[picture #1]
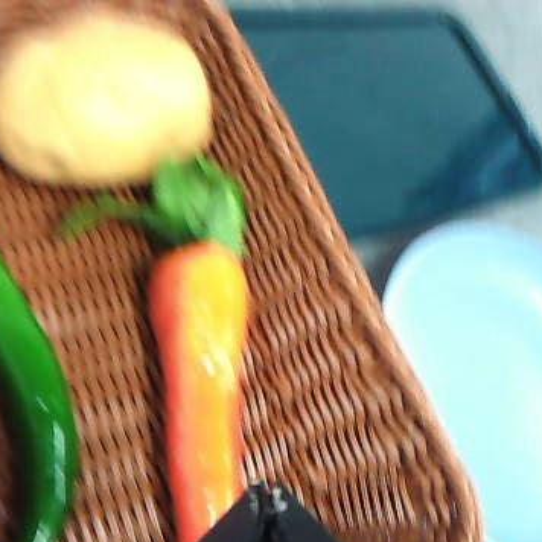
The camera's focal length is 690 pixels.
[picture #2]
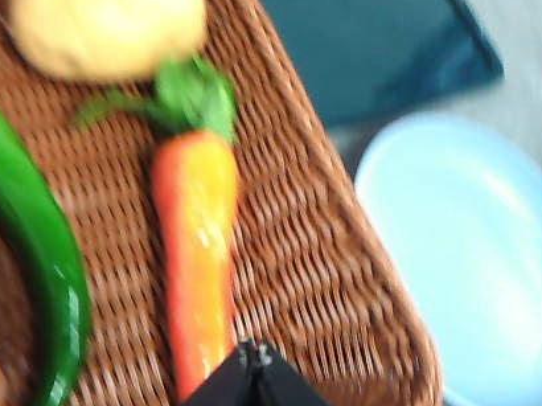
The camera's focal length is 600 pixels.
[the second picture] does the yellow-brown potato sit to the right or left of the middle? left
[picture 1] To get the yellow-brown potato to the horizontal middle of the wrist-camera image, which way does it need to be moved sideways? right
